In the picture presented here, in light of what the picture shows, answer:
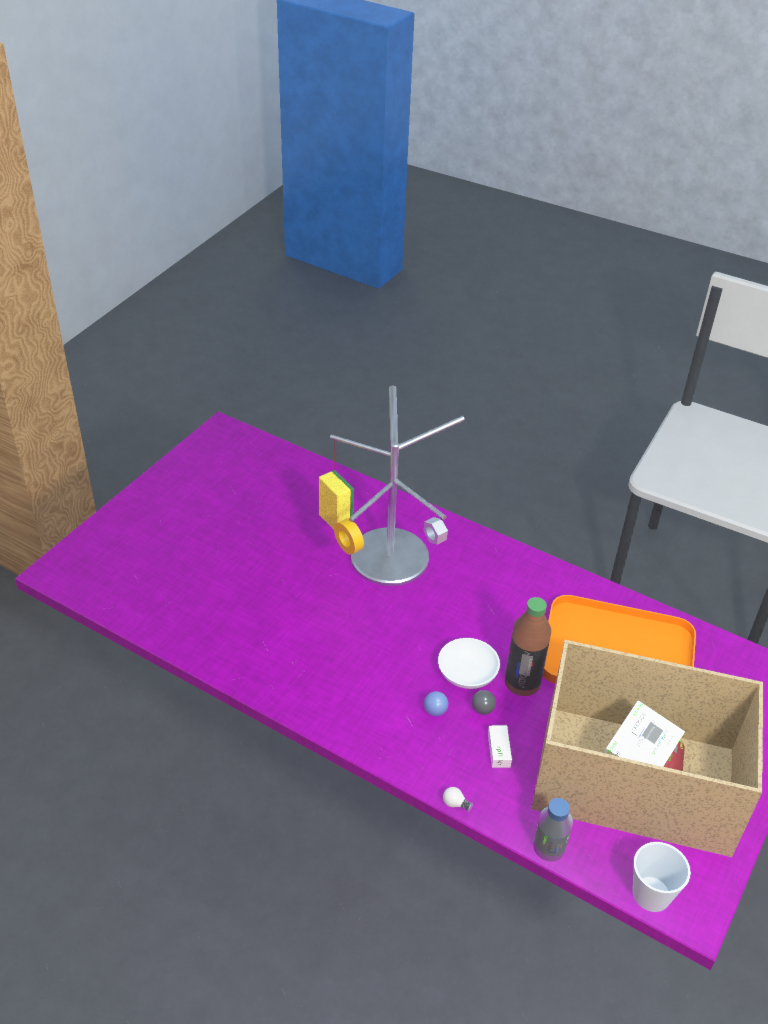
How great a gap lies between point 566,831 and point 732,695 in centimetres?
34.5

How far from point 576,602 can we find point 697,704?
33.3 cm

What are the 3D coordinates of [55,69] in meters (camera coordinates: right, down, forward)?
(-1.007, -1.356, 3.409)

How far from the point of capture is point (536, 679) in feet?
5.999

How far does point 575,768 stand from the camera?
1600 mm

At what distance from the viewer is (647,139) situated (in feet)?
14.462

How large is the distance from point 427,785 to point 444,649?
25.4cm

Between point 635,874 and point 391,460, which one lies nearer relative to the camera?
point 635,874

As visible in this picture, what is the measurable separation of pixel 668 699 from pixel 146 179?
298.9 cm

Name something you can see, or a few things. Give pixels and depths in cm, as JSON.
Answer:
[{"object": "nut", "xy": [435, 530], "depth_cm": 185.3}, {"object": "ball", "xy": [484, 702], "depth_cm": 179.5}]

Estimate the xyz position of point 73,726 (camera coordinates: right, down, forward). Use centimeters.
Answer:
(-76.0, 52.5, 272.2)

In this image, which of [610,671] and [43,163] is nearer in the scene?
[610,671]

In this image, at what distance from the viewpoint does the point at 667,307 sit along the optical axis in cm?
420.2

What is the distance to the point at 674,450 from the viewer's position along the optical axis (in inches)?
112.14

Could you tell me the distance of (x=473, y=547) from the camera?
2107mm

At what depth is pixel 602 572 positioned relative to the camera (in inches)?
124.57

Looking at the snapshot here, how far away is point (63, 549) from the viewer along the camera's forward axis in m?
2.069

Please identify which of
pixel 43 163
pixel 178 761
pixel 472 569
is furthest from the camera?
pixel 43 163
